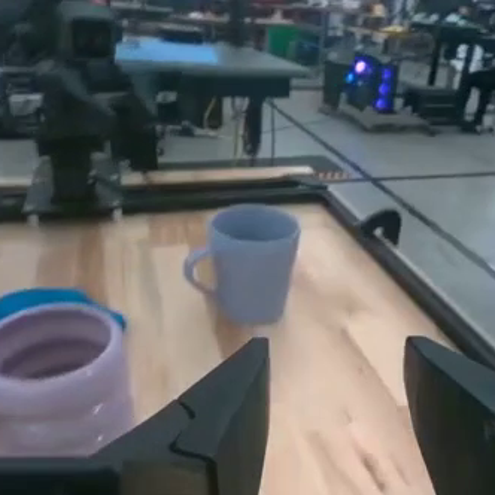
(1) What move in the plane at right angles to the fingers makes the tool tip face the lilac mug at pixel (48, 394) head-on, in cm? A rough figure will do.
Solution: 14 cm left and 10 cm down to line up with the lilac mug at pixel (48, 394).
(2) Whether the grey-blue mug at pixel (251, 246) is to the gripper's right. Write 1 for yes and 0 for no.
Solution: 0
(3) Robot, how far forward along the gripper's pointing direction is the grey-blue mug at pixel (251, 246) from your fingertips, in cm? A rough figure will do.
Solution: 32 cm from the fingertips.
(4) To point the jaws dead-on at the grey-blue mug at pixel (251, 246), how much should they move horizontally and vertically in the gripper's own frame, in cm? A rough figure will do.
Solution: The sideways and vertical offset from the gripper's axis to the grey-blue mug at pixel (251, 246) is 5 cm left and 8 cm down.
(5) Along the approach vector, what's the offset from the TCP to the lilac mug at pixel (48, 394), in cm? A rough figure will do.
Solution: It's 12 cm.
